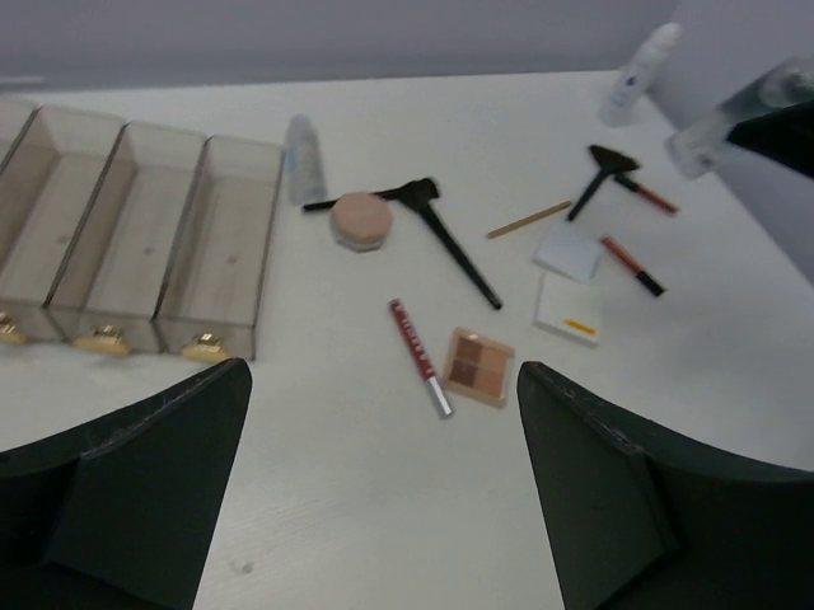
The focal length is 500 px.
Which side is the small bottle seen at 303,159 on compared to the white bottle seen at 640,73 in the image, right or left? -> Left
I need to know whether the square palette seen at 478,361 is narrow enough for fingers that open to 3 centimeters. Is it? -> No
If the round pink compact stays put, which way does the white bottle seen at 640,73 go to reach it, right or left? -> Left
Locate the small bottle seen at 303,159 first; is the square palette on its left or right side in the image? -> Right
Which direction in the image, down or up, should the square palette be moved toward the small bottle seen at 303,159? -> Up
